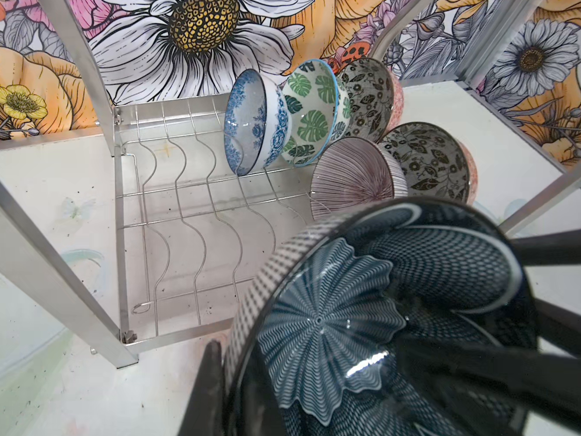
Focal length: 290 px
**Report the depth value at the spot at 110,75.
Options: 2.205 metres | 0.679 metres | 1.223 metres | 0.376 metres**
0.376 metres

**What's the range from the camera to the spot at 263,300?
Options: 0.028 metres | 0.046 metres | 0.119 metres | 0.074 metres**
0.074 metres

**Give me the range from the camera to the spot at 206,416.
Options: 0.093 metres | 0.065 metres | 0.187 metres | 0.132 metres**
0.065 metres

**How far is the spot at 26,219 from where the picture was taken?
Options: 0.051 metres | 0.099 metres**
0.099 metres

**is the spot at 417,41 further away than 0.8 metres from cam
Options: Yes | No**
No

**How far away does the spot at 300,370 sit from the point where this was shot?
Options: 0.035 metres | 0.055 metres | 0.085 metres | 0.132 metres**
0.132 metres

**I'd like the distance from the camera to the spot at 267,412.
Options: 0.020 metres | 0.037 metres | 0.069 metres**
0.069 metres

